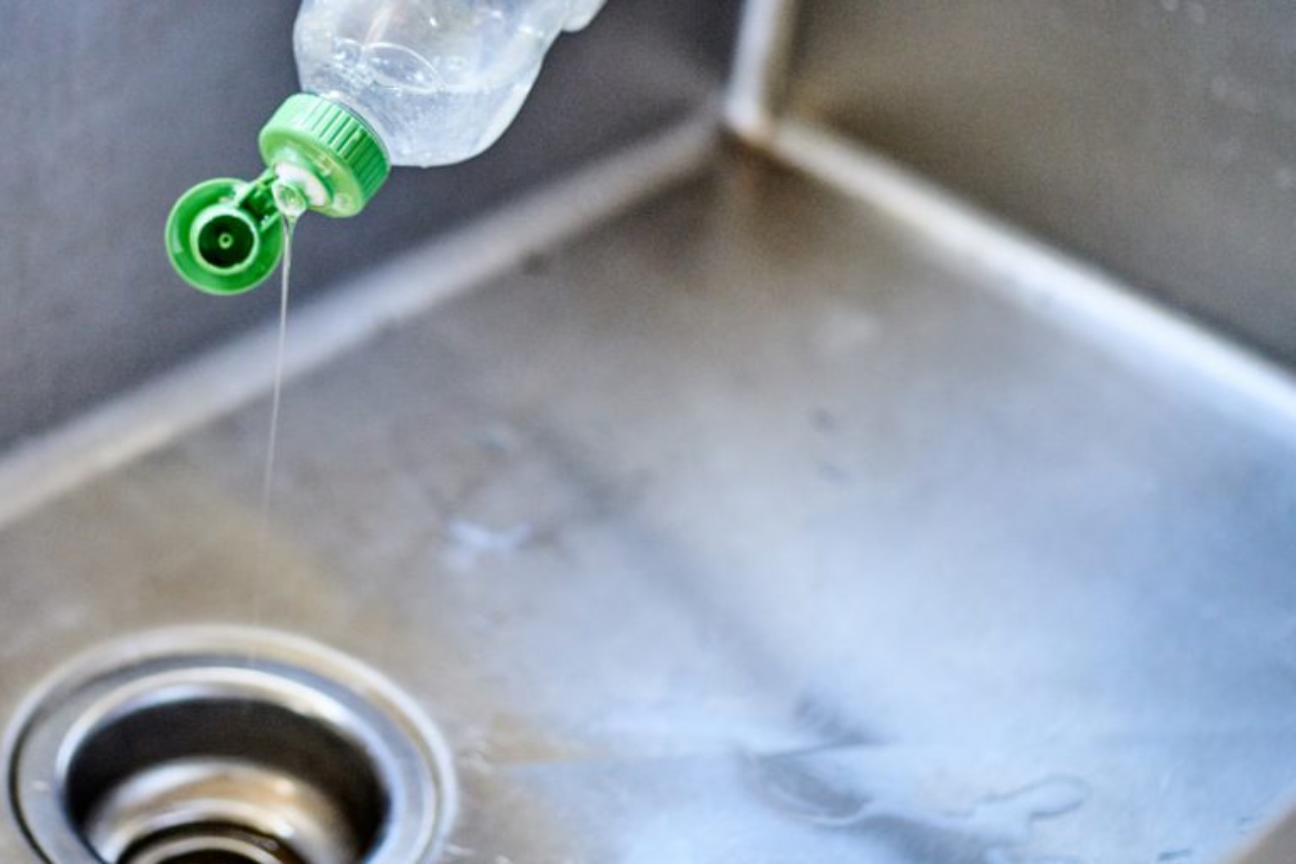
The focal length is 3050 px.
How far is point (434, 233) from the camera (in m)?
0.89
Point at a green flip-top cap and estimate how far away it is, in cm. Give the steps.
Location: (250, 210)
Opposite edges: (178, 272), (365, 124)
Size in the image = sqrt((365 - 178)^2 + (272 - 124)^2) = 238 px
Actual size: about 5.3 cm
Depth = focal length * actual size / size in the image = 3050 * 5.3 / 238 = 67.9 cm
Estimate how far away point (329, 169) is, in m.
0.67
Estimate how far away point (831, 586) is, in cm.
79.4
